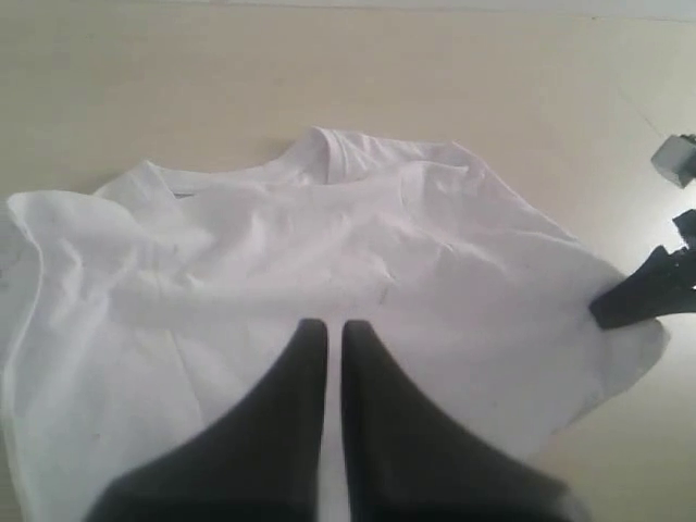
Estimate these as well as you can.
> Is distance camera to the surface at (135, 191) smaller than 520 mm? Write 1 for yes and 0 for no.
1
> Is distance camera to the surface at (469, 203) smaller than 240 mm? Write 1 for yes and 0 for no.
0
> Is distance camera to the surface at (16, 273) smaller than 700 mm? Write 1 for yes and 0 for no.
1
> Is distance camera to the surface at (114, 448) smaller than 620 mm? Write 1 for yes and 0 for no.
1
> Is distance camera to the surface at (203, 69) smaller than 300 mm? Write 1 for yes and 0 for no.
0
